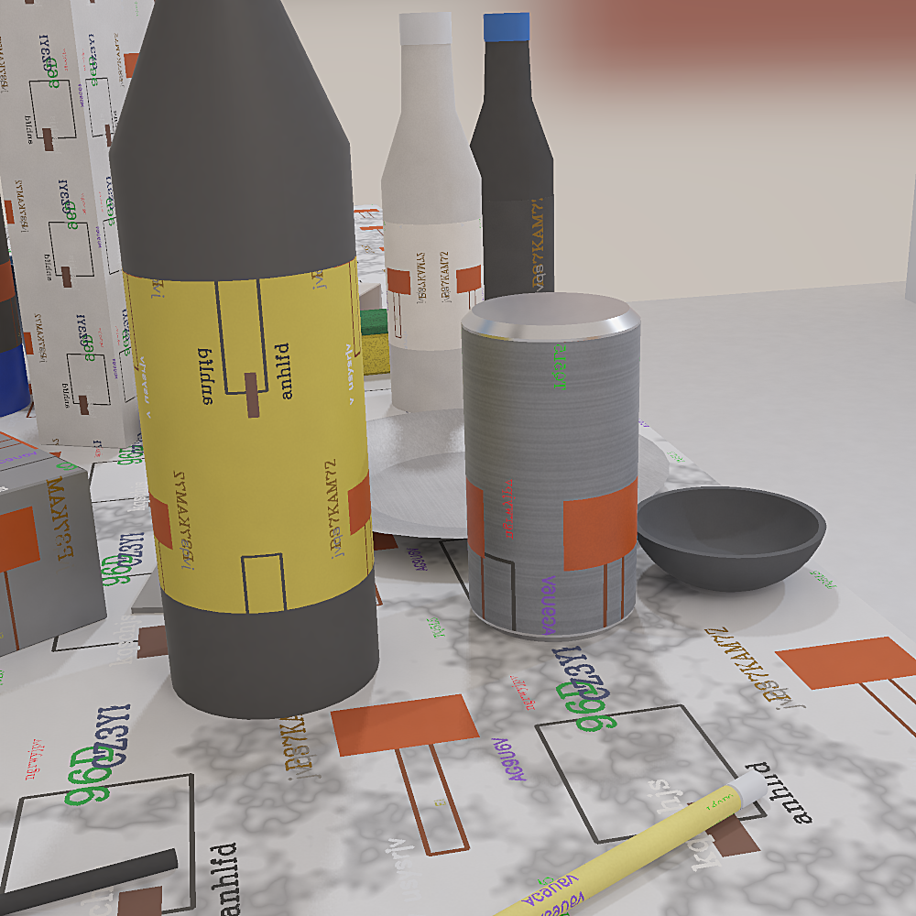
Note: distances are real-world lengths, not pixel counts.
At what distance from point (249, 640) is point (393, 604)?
0.10 metres

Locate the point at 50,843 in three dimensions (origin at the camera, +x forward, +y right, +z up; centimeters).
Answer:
(35.5, -11.8, -11.2)

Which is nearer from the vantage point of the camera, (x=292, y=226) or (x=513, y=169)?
(x=292, y=226)

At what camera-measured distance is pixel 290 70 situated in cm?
36.9

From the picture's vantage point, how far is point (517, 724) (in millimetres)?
409

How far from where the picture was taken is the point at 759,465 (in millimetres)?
3347

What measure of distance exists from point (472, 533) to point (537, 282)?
38.9 cm

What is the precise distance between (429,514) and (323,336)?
20.7cm

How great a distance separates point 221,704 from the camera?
41.8 centimetres

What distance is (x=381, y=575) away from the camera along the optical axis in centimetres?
52.6

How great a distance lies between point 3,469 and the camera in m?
0.48

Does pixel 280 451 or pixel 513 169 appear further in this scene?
pixel 513 169

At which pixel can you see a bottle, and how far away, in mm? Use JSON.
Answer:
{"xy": [513, 167], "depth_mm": 796}

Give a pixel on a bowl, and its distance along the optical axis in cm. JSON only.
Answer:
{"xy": [729, 533], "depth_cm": 53.8}

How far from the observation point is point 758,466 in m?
3.34

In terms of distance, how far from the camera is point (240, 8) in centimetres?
36.2

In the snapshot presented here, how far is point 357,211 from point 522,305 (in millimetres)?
1241

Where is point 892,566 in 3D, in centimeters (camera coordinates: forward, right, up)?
(269.9, 95.6, -23.9)

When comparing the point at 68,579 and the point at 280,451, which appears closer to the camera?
the point at 280,451
